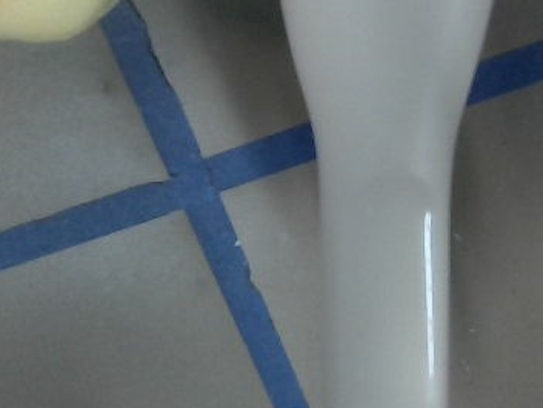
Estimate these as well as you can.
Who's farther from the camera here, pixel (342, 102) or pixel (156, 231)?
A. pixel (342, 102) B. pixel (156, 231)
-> B
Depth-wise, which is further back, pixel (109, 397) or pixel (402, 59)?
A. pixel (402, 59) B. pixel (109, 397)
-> B
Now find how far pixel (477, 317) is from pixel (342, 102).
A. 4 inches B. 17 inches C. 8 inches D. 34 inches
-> A
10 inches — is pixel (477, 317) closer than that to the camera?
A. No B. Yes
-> B
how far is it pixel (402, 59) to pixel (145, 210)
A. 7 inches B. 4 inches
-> B
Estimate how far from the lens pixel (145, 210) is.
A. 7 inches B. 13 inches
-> A
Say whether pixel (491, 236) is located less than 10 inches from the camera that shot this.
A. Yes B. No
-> A
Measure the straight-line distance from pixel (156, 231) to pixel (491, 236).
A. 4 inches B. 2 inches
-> A
